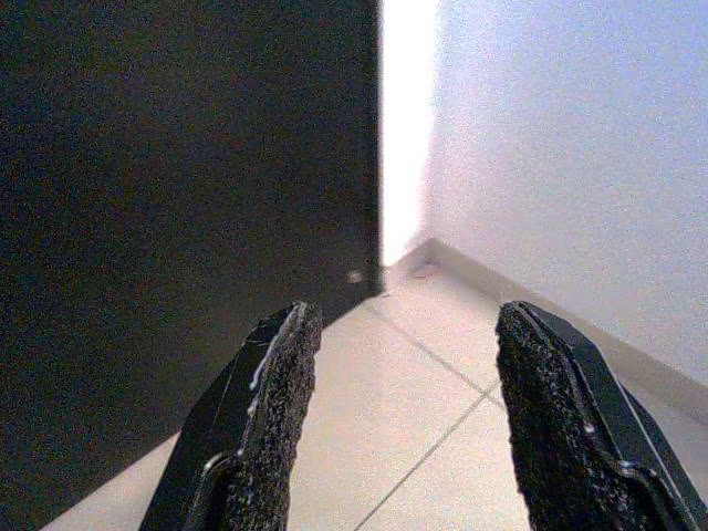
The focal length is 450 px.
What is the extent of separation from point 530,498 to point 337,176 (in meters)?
0.843

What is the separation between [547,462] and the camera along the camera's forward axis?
0.249 feet

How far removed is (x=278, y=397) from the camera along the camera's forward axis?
8.2cm

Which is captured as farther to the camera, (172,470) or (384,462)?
(384,462)

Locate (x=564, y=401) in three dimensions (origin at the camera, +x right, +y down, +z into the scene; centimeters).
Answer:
(3.5, 2.4, 7.4)

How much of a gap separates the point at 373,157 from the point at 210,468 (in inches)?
35.63

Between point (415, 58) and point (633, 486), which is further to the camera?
point (415, 58)

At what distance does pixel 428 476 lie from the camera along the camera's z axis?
856 mm

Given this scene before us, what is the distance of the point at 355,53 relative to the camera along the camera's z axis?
794mm

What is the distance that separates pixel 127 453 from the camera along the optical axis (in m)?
0.870

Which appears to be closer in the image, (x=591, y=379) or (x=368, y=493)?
(x=591, y=379)

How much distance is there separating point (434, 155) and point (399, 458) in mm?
684

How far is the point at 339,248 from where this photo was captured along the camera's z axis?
1004 mm

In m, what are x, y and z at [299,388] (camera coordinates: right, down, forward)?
(-0.012, 0.028, 0.096)

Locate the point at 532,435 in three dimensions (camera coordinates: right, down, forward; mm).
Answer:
(33, 33, 83)

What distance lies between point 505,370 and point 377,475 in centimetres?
85.5

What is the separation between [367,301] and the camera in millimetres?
1195

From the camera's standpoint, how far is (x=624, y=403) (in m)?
0.072

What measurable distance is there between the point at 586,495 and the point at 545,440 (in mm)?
12

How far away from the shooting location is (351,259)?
41.65 inches
